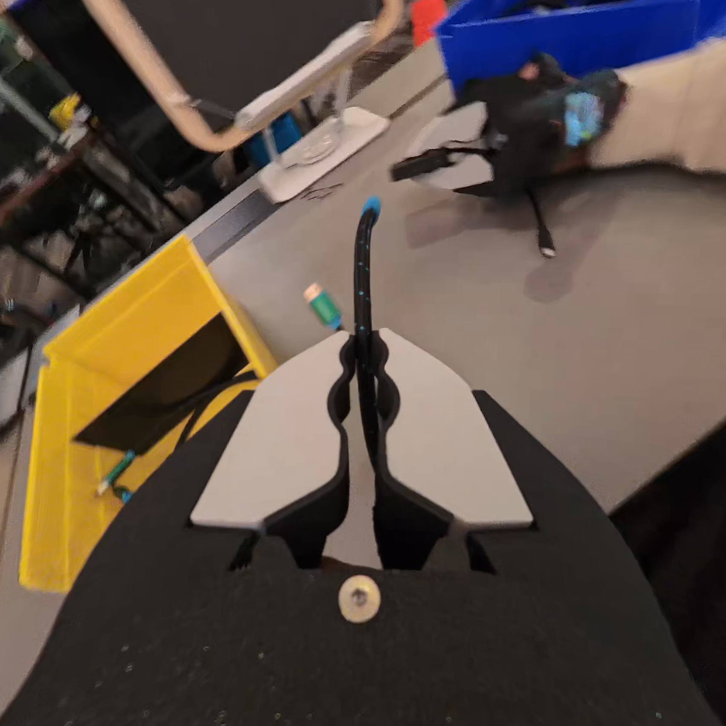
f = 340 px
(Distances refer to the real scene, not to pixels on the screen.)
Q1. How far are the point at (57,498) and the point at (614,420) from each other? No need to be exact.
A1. 43 centimetres

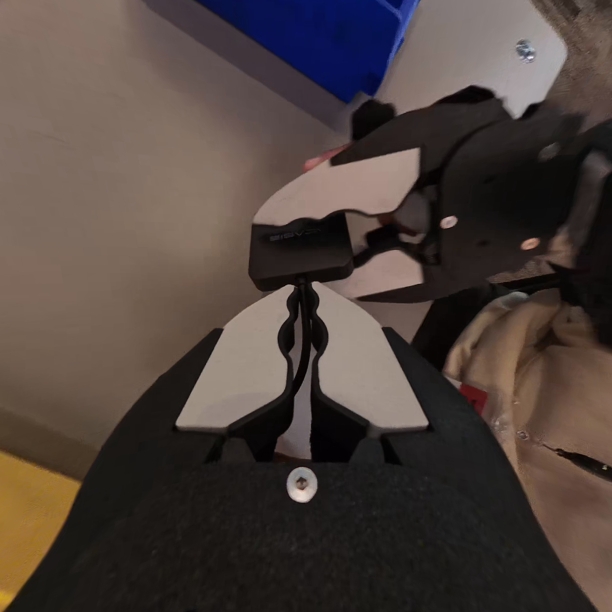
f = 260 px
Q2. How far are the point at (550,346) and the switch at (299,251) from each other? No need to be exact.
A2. 40 centimetres

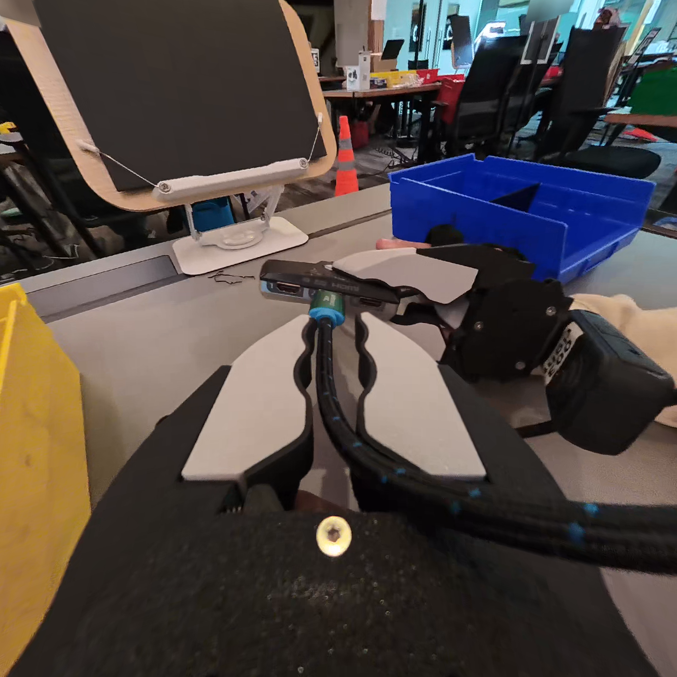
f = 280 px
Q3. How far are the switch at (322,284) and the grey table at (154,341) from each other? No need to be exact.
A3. 27 centimetres

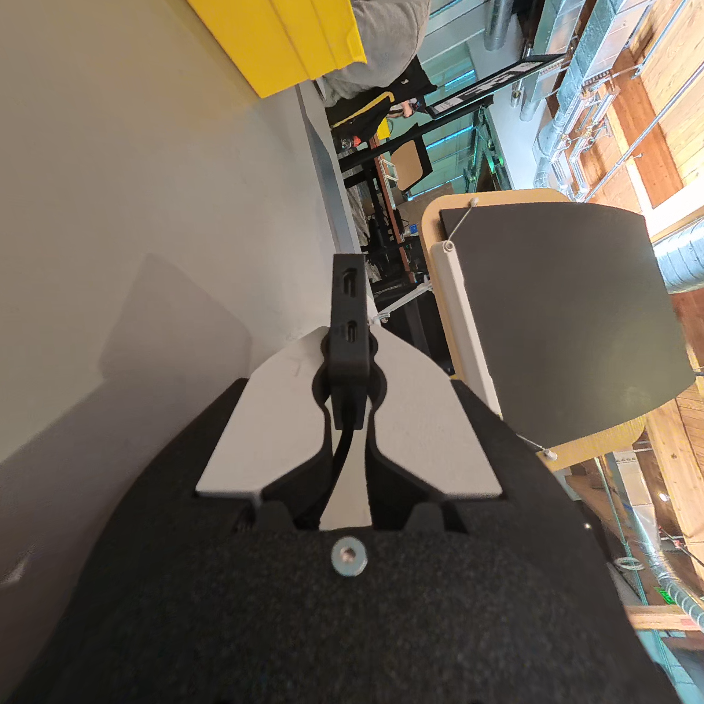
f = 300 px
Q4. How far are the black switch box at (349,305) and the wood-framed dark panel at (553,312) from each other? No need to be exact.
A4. 35 centimetres

